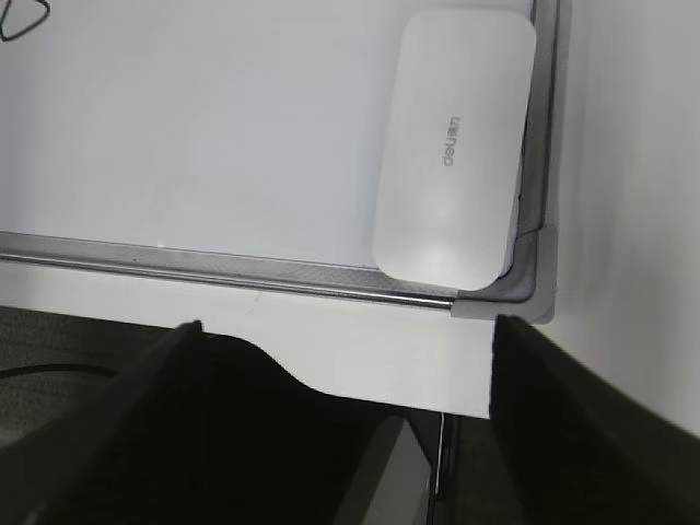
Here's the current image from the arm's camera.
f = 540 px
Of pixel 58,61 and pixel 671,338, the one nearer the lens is pixel 671,338.
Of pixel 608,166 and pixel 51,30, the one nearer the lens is pixel 608,166.
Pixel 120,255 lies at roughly 0.321 m from the camera.
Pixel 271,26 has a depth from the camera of 0.315 m.
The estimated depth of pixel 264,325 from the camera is 0.310 m.
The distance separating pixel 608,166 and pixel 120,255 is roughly 0.276 m.
